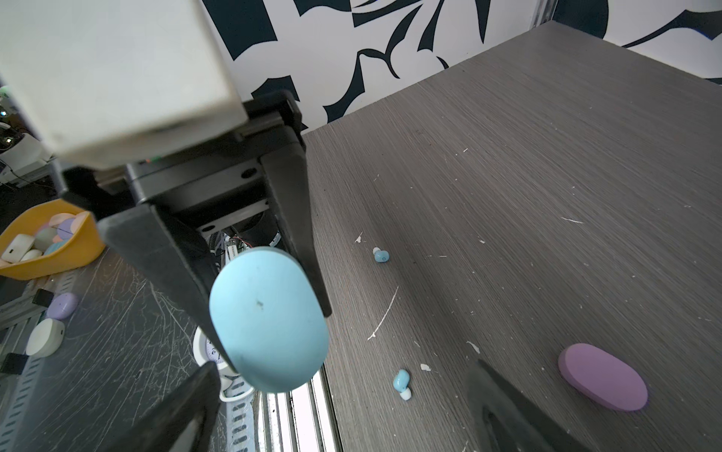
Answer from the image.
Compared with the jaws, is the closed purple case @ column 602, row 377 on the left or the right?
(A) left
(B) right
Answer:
B
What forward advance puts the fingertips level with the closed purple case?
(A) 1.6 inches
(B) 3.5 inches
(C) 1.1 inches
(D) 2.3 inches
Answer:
B
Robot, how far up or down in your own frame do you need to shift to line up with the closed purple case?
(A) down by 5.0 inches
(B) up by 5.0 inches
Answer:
A
